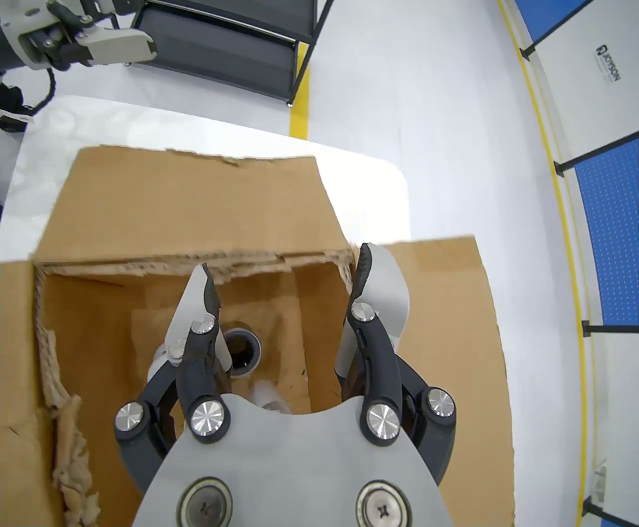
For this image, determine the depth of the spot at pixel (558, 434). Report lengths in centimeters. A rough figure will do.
152
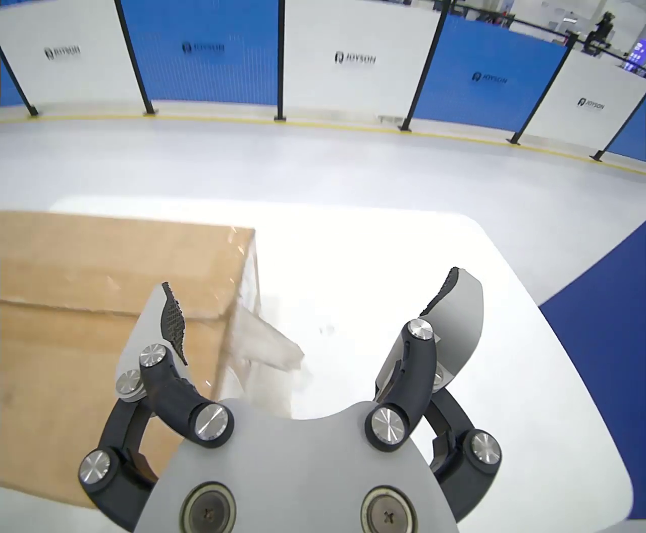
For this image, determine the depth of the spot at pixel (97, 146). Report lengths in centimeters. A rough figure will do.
198
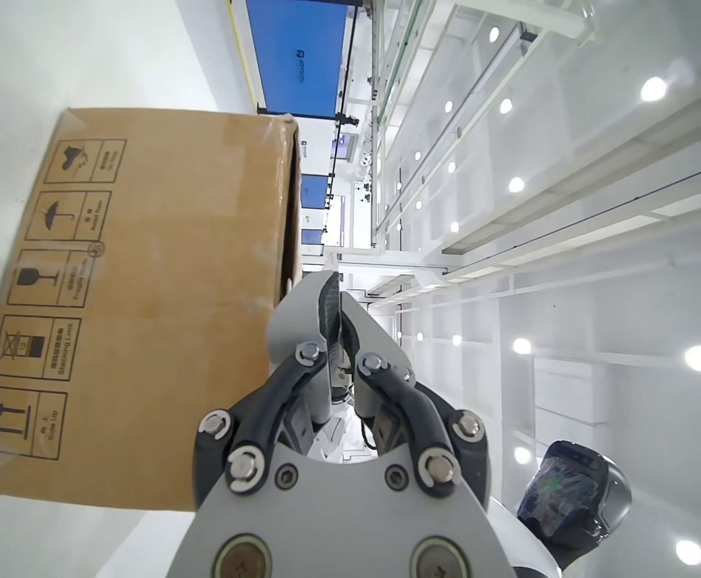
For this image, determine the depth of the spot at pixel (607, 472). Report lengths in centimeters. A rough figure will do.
45
